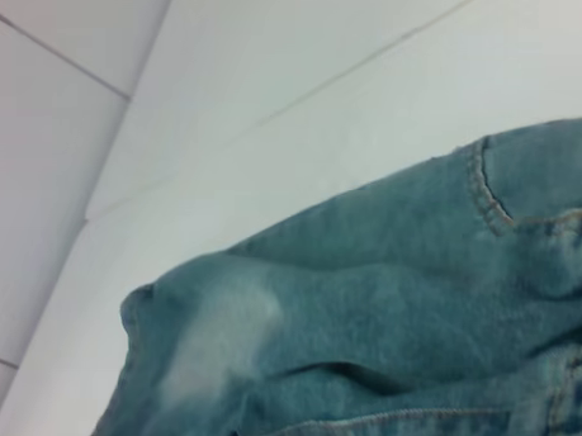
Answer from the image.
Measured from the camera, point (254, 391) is 41.2 cm away.
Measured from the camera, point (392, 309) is 34.8 cm away.
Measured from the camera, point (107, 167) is 101.3 cm away.
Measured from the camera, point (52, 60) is 102.3 cm away.
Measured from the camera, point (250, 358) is 43.3 cm away.
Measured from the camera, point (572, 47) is 37.2 cm away.
